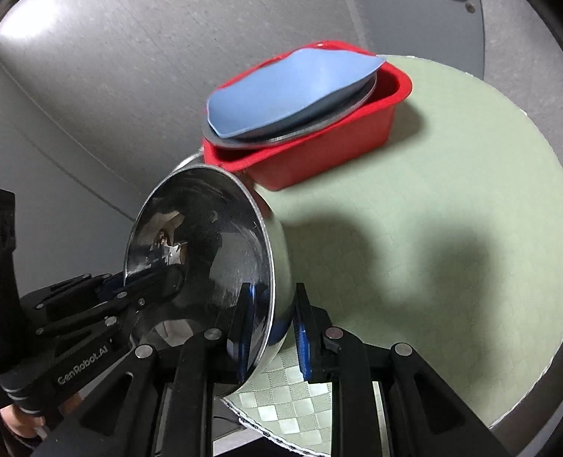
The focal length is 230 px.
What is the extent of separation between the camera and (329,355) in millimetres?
69

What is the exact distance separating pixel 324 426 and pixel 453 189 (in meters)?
0.234

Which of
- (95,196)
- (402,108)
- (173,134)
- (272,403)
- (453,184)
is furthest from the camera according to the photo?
(173,134)

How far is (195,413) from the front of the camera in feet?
0.128

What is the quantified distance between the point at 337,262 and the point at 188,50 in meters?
1.264

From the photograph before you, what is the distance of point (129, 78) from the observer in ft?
2.626

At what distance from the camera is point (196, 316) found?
0.535ft

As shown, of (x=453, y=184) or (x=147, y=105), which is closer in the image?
(x=453, y=184)

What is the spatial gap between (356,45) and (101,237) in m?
1.980

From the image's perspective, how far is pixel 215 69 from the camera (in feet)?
3.291

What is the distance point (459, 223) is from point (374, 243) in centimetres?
8.4

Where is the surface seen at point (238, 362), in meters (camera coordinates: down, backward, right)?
(0.046, -0.068, -0.014)

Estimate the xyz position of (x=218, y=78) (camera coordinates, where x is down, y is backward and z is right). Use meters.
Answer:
(-0.843, -1.050, -0.341)

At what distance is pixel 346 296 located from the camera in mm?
178

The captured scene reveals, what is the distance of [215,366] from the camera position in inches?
2.55

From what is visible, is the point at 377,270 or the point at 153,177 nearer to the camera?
the point at 377,270

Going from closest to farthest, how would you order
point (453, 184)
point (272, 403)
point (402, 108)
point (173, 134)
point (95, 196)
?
point (272, 403)
point (453, 184)
point (402, 108)
point (95, 196)
point (173, 134)

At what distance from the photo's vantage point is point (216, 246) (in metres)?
0.176

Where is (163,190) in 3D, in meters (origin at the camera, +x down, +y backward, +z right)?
(-0.029, -0.154, -0.088)

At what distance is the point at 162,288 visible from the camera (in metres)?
0.155

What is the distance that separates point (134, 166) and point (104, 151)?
0.795 ft

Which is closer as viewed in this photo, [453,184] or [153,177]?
[453,184]
